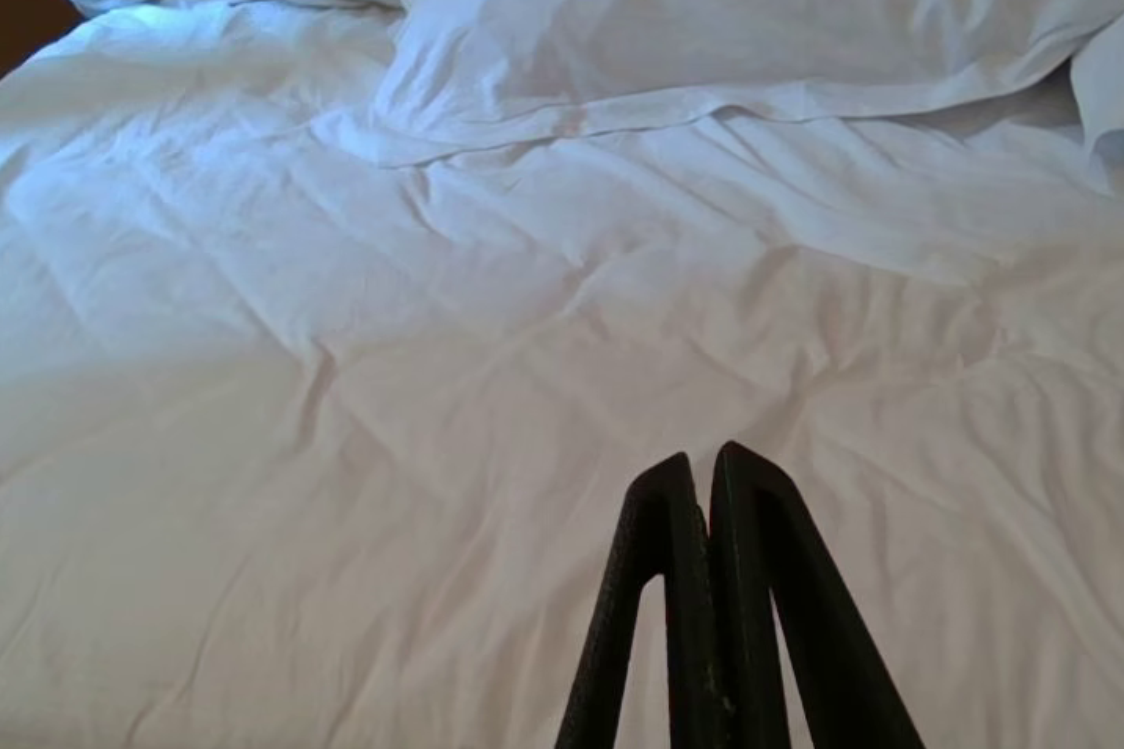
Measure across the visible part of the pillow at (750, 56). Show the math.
Actual size: about 60.8 cm
Edges: (396, 56), (1068, 56)
Size in pixels = 1068 - 396 = 672 px
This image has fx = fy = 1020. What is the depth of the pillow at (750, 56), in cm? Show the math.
Distance = focal length * actual size / size in pixels = 1020 * 60.8 / 672 = 92.3 cm
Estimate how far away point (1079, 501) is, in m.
0.560
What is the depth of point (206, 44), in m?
1.102
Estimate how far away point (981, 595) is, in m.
0.512
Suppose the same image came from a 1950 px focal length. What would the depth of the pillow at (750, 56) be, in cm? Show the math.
Distance = focal length * actual size / size in pixels = 1950 * 60.8 / 672 = 176.4 cm
